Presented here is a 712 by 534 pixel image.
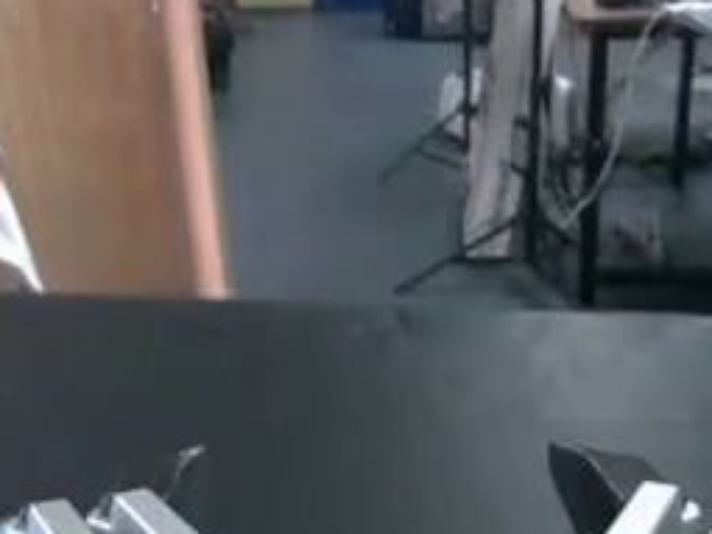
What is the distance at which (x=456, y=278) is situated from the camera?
2.60 m

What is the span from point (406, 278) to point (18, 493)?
2247mm

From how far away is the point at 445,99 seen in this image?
396.0cm

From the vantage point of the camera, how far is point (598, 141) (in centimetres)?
221.0

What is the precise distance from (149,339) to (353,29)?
6230 mm

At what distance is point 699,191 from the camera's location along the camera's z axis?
327.5 cm

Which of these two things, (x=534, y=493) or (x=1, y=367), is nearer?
(x=534, y=493)

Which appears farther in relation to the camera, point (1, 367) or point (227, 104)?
point (227, 104)

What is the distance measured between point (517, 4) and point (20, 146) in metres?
1.34

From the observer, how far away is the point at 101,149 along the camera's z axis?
2003 mm

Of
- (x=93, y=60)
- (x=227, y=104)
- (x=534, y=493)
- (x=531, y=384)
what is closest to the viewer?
(x=534, y=493)

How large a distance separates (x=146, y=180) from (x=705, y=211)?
1941mm

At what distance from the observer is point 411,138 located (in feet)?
13.12

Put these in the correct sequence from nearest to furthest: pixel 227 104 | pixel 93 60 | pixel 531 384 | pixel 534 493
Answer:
pixel 534 493, pixel 531 384, pixel 93 60, pixel 227 104

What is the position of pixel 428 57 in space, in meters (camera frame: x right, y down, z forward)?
(0.432, -1.258, 5.503)

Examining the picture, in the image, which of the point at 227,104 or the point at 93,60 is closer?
the point at 93,60

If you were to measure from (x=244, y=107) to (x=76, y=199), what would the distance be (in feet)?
8.71

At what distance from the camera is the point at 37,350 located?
0.60 m

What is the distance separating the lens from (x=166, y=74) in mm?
1995

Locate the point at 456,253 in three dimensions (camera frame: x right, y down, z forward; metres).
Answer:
(0.307, -0.044, 2.832)

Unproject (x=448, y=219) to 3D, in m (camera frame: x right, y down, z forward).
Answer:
(0.309, -0.161, 3.110)

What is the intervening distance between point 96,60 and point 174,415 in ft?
5.14

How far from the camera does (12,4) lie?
6.018 ft
